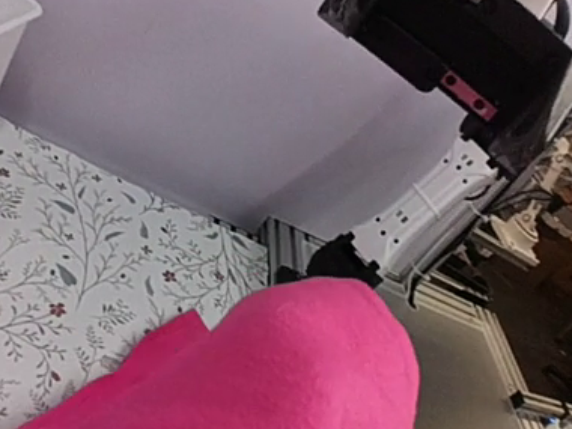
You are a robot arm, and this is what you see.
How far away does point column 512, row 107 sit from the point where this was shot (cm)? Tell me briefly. From the viewpoint of this photo, point column 512, row 107 is 24.2 centimeters away.
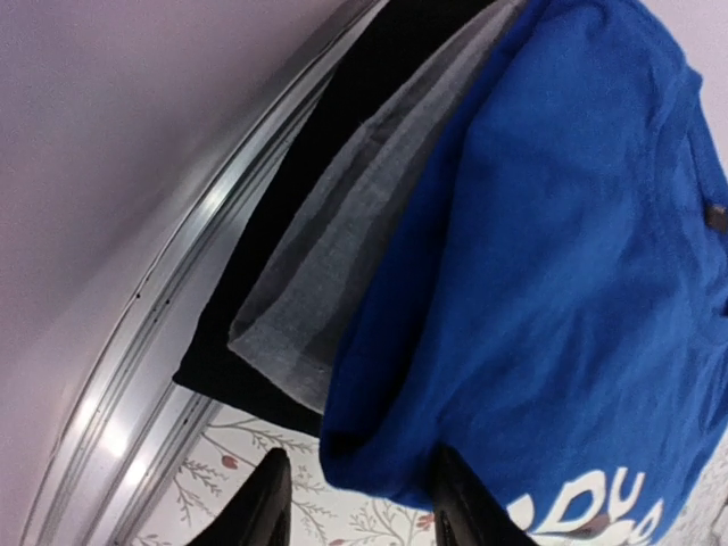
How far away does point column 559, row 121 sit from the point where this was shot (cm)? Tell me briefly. From the viewpoint of this photo, point column 559, row 121 is 10.9 centimeters away.
